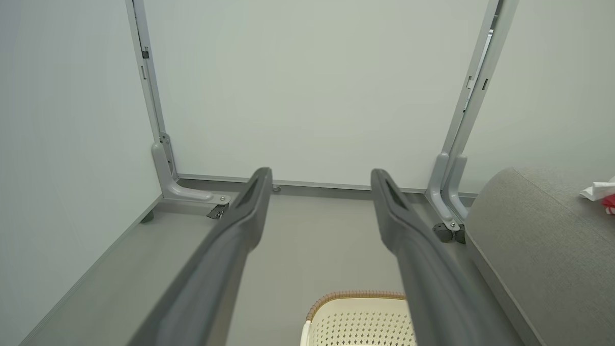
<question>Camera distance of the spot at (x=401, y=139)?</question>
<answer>The estimated depth of the spot at (x=401, y=139) from the camera is 83.6 centimeters.</answer>
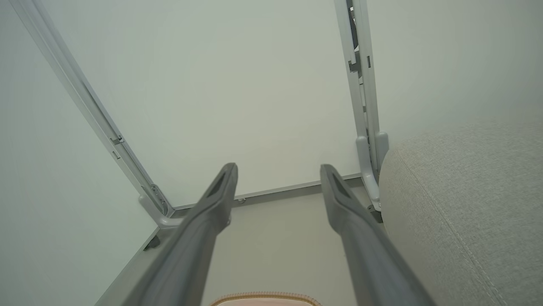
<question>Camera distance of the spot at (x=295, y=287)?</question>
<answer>The estimated depth of the spot at (x=295, y=287) from the camera is 59.4 centimeters.</answer>
